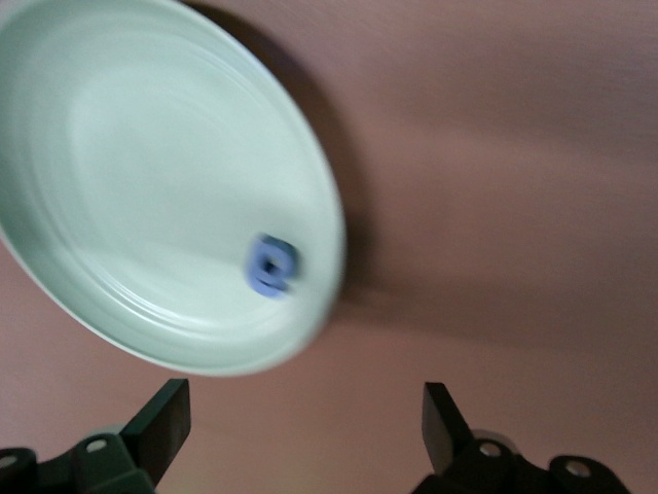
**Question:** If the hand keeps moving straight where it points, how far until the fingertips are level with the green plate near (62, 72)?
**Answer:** It's 0.037 m.

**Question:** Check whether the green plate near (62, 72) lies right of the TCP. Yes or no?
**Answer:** No

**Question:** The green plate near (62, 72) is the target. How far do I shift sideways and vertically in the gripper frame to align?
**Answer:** Shift 0.119 m to the left and 0.145 m up.

